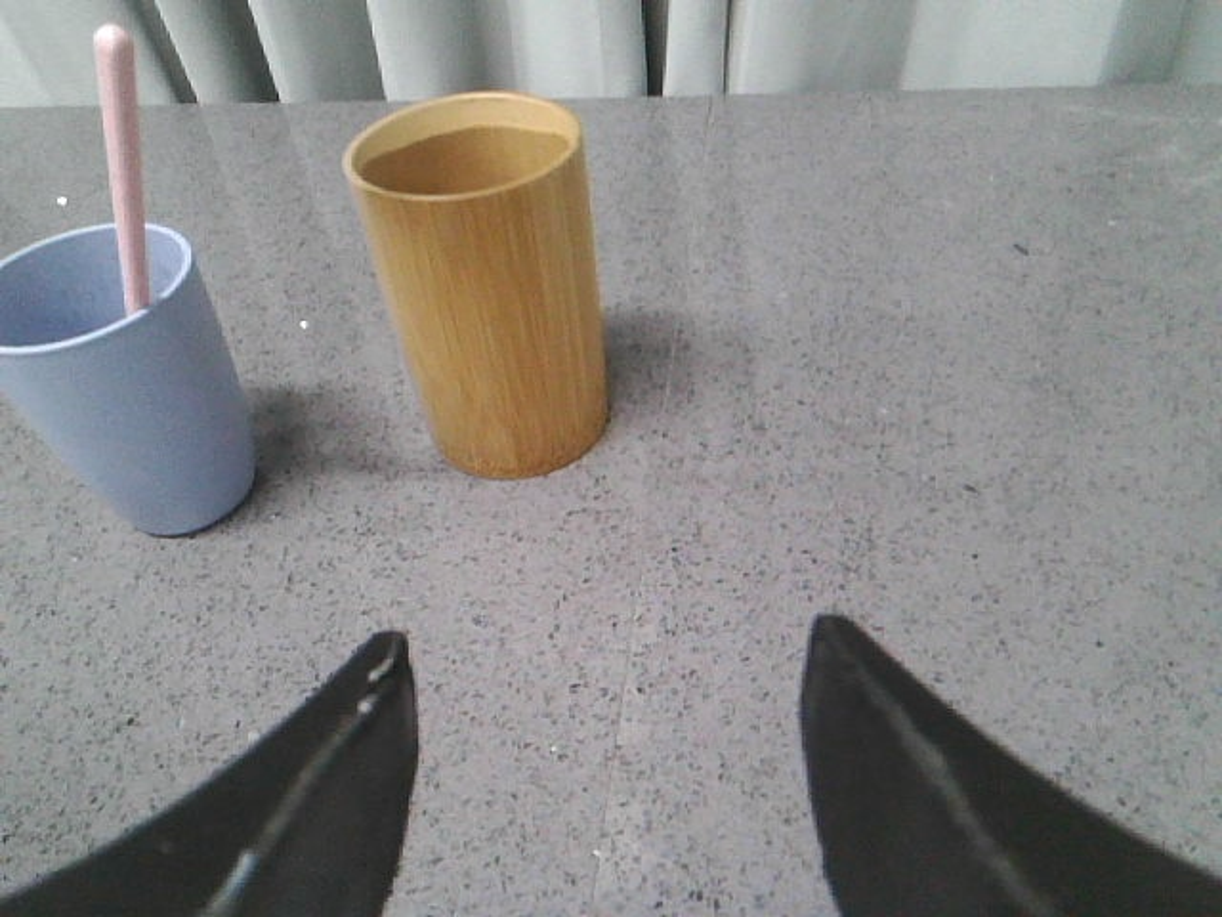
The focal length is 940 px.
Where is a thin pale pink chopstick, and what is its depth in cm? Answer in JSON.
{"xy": [111, 42], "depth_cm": 22.2}
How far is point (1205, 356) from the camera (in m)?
0.407
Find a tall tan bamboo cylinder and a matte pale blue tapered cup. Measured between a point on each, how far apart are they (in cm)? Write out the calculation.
Tall tan bamboo cylinder: at (478, 295), depth ≈ 31.8 cm
Matte pale blue tapered cup: at (134, 396), depth ≈ 31.8 cm
Offset in the image plane ≈ 12.0 cm
Depth offset = 31.8 - 31.8 = 0.0 cm
Distance = √(offset in the image plane² + depth offset²) = √(12.0² + 0.0²) = 12.0 cm
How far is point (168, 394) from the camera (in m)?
0.327
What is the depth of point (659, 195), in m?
0.546
